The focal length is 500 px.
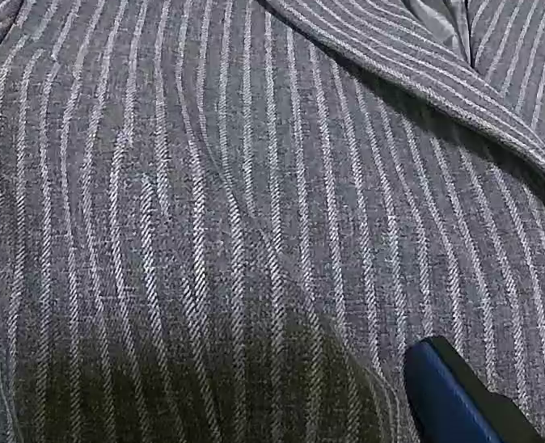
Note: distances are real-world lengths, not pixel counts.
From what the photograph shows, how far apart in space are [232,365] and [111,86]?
3.39 inches

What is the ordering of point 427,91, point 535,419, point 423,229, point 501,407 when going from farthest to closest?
point 427,91 > point 423,229 > point 535,419 > point 501,407

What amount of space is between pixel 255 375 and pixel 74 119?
81mm

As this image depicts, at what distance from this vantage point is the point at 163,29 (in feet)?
0.51

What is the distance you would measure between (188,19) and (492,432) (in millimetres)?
154

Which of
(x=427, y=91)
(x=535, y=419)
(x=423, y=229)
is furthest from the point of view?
(x=427, y=91)

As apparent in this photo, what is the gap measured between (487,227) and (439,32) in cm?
9.3

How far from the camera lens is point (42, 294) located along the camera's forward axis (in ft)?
0.32

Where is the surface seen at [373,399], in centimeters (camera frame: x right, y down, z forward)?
(2.2, 3.8, 10.1)

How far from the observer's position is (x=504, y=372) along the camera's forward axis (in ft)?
0.36

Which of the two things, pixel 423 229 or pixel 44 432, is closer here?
pixel 44 432

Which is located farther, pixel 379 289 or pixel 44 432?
pixel 379 289

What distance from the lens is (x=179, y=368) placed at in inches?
3.80

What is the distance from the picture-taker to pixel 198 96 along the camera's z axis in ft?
0.47

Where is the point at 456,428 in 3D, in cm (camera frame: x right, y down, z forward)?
(3.7, 4.0, 8.8)

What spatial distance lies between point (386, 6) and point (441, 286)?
0.389 ft

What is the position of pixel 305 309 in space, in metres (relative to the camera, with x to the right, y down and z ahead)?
(0.007, 0.019, 0.110)

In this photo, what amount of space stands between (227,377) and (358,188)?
0.209ft

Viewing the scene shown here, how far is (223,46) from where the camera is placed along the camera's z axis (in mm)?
160

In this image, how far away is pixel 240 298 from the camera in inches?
4.19

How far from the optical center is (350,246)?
12.4 centimetres

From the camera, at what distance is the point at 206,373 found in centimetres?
9.7
